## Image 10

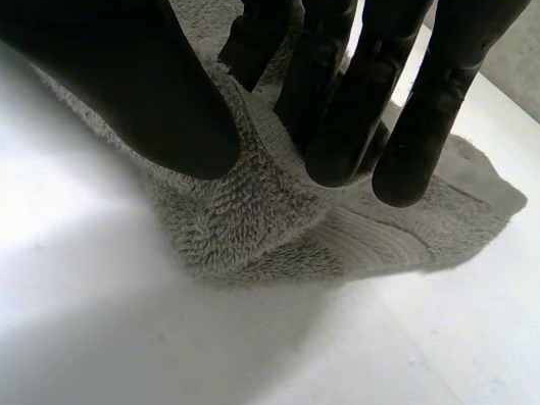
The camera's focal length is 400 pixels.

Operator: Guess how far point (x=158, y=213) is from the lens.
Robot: 0.160 metres
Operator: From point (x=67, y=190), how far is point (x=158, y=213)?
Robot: 0.035 metres
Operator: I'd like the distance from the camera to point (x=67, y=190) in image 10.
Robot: 0.152 metres
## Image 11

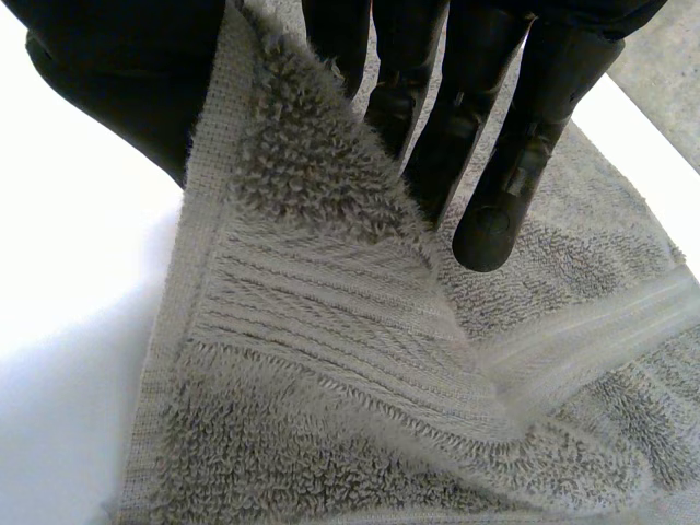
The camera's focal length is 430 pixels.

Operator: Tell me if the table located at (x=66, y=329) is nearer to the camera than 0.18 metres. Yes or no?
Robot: yes
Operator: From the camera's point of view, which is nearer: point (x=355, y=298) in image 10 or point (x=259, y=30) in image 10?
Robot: point (x=259, y=30) in image 10
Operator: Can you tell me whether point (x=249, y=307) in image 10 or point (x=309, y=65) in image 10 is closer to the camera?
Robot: point (x=309, y=65) in image 10
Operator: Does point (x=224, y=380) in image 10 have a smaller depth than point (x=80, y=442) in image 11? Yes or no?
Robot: no
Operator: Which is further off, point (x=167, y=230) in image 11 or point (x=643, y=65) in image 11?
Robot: point (x=643, y=65) in image 11
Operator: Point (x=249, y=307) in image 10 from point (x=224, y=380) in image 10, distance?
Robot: 0.030 metres
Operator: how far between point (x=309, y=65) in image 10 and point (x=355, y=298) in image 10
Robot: 0.107 metres
